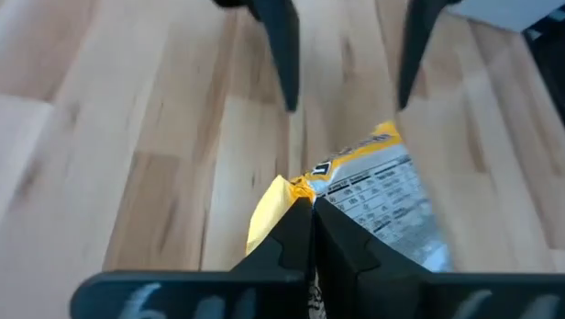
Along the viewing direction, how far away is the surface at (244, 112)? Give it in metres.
Around 0.193 metres.

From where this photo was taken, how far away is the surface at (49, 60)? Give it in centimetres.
Around 16.6 centimetres.

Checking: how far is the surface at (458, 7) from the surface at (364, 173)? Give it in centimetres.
Around 30.5 centimetres.

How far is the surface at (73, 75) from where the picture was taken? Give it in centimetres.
Around 16.7 centimetres.

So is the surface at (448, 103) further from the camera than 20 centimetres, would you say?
Yes.

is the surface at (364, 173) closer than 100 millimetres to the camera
No.

